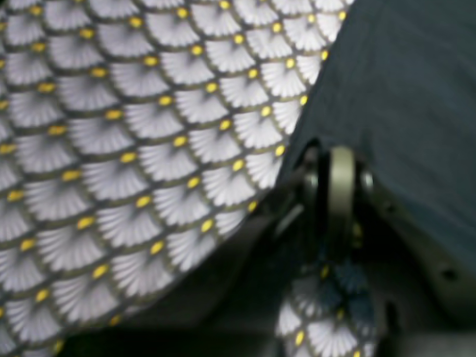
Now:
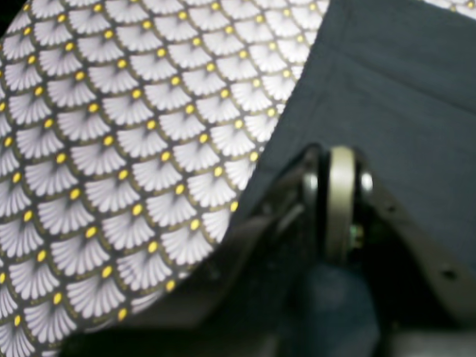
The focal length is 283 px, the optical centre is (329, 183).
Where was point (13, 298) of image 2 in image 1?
[153, 43]
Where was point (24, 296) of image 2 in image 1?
[163, 43]
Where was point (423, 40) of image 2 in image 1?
out of view
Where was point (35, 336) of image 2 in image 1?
[173, 77]
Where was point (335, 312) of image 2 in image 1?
[423, 119]
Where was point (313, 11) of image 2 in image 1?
out of view
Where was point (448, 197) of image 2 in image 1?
out of view
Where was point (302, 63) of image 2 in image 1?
out of view
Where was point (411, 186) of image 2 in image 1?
out of view
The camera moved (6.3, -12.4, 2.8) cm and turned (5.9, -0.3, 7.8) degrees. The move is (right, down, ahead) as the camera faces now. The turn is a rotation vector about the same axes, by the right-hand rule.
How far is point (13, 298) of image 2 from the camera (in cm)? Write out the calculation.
In image 1: (153, 43)
Lens distortion: too large to triangulate
Depth ≈ 16.3 cm
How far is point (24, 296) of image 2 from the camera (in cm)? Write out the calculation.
In image 1: (163, 43)
Lens distortion: too large to triangulate
Depth ≈ 16.4 cm
